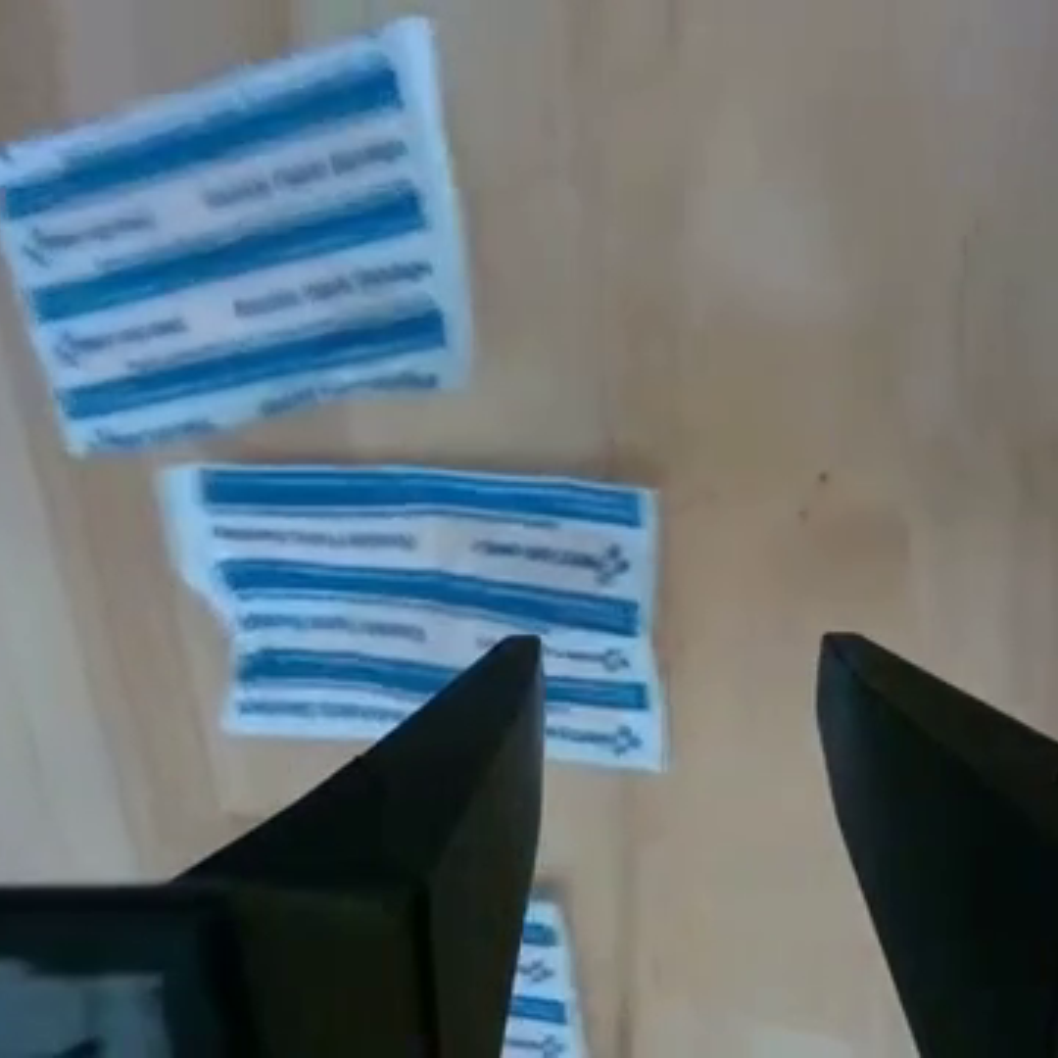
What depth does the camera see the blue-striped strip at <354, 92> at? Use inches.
5.7 in

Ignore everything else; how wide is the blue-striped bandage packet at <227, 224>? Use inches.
2.0 in

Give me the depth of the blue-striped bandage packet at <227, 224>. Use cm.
15.6 cm

